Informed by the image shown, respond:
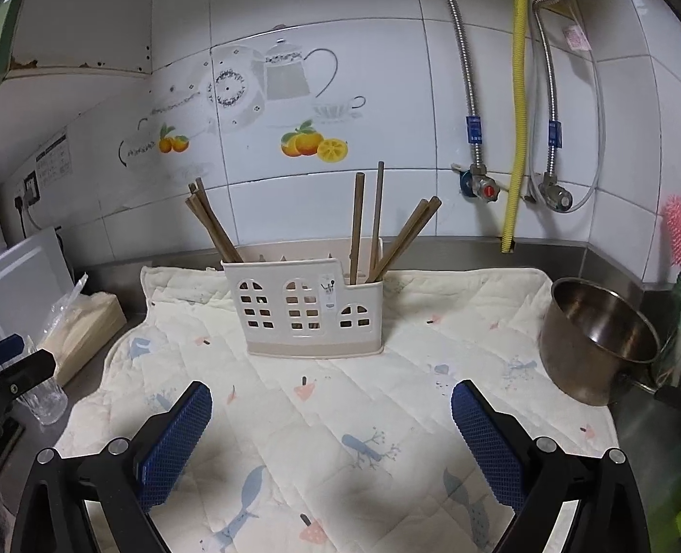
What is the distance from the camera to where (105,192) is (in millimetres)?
458

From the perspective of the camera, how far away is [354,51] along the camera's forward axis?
344 mm

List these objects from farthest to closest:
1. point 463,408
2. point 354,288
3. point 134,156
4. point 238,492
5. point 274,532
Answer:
1. point 134,156
2. point 354,288
3. point 238,492
4. point 274,532
5. point 463,408

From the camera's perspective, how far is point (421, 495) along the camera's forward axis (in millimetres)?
201

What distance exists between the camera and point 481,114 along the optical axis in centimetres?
36.4

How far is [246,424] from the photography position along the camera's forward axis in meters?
0.29

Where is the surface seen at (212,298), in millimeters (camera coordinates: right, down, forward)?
(-223, 35, 484)

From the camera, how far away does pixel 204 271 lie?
0.47 metres

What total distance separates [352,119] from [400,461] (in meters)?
0.43

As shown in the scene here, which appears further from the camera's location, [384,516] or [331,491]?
[331,491]

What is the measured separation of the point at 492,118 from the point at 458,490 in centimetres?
47.7

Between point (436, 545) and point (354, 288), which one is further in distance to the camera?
point (354, 288)

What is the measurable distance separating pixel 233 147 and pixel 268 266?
0.23 meters

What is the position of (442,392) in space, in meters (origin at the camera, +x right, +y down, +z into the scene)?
(0.119, 0.132, 0.311)

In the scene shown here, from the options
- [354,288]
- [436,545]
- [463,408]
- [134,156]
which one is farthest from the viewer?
[134,156]

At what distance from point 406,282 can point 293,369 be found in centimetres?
21.6

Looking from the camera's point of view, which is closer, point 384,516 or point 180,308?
point 384,516

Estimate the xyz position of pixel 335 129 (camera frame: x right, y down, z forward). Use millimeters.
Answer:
(-6, -218, 402)

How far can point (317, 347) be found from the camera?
0.38 meters

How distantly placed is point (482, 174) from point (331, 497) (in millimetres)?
431

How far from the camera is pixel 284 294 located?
1.139ft

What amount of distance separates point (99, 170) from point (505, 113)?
0.74 metres

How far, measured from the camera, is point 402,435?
266 mm
